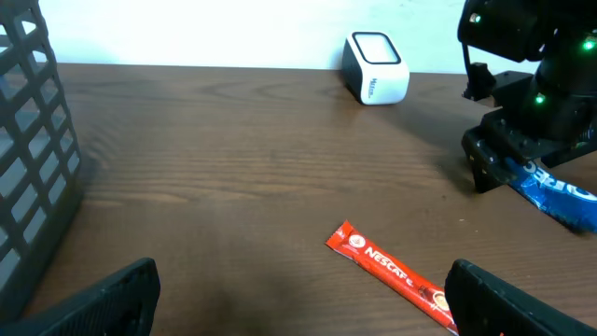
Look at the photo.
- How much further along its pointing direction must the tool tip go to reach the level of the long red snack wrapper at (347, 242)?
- The long red snack wrapper: 6.0 inches.
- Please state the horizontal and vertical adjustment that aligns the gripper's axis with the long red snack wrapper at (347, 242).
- It's 1.7 inches to the right and 4.5 inches down.
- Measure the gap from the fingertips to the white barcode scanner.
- 17.5 inches.
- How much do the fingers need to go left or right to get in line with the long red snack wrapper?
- Estimate: 1.7 inches to the right.
